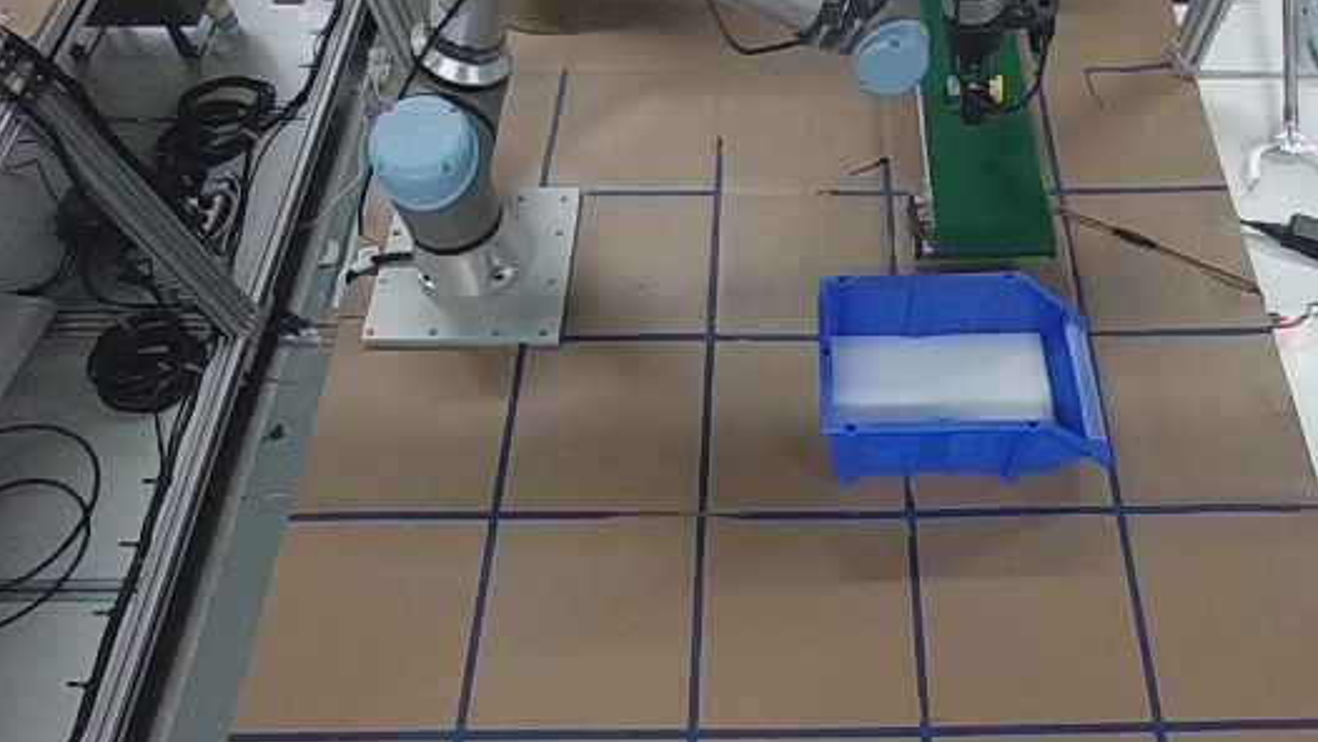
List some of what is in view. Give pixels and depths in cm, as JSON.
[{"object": "grey claw stand", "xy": [1291, 141], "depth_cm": 141.9}, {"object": "white foam pad right bin", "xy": [893, 377], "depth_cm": 111.6}, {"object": "black power adapter", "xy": [1311, 234], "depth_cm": 132.9}, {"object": "aluminium rack frame", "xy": [184, 156], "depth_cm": 216.0}]
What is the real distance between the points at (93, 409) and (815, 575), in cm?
168.3
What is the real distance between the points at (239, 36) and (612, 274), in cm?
187.4
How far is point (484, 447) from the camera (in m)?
1.107
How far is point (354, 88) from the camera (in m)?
2.494
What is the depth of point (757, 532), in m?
1.054
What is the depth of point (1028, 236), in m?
1.171
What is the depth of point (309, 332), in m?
2.136
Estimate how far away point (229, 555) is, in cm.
188.6
